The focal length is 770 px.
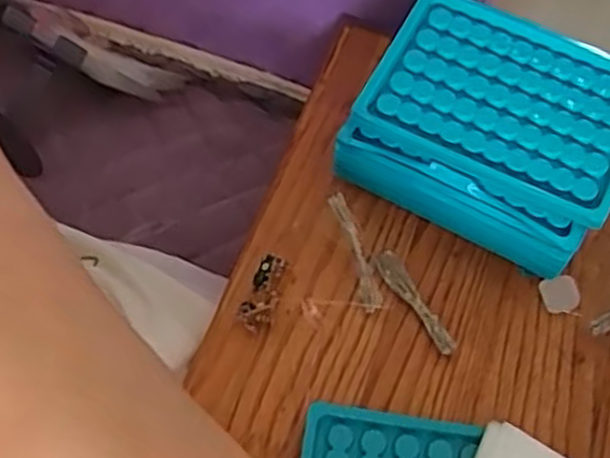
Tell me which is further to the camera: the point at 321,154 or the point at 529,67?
the point at 321,154

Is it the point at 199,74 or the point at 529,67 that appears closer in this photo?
the point at 529,67

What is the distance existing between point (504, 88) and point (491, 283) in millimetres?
102

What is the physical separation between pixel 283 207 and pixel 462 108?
0.109m

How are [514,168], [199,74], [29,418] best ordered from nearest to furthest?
[29,418]
[514,168]
[199,74]

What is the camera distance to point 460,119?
38.2 centimetres

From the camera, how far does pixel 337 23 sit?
498 millimetres

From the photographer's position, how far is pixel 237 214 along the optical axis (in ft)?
1.717

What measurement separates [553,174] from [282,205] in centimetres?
14.3

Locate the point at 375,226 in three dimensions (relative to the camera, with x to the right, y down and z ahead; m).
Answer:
(0.039, -0.002, 0.421)

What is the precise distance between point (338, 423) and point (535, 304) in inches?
4.85

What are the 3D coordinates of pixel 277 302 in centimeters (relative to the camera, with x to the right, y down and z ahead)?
(-1.4, 3.7, 38.7)

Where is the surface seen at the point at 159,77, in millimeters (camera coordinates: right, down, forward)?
(-98, -102, 531)

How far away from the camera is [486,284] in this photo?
0.404m

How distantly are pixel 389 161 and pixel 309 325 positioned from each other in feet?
0.301

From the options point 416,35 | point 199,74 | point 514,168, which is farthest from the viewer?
point 199,74

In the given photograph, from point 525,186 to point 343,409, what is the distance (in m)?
0.138

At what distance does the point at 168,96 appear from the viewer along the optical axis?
0.568 m

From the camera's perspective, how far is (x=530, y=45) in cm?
40.3

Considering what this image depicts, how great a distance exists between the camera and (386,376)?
377 mm

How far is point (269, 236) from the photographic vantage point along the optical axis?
1.342ft

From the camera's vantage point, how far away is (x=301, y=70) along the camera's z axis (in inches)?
21.33

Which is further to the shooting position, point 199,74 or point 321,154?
point 199,74
